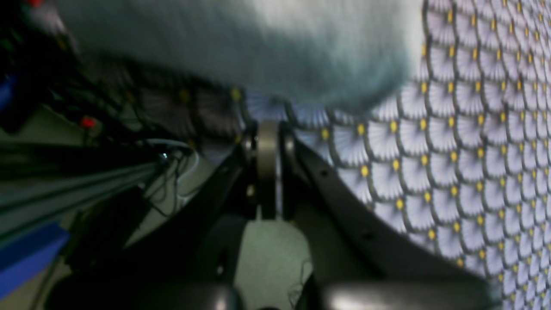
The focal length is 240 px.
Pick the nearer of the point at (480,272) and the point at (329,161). the point at (329,161)
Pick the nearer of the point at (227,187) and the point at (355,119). the point at (227,187)
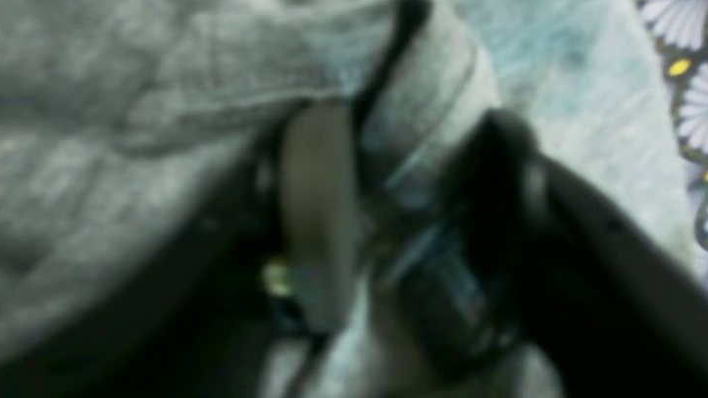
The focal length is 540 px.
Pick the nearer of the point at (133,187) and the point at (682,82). the point at (133,187)
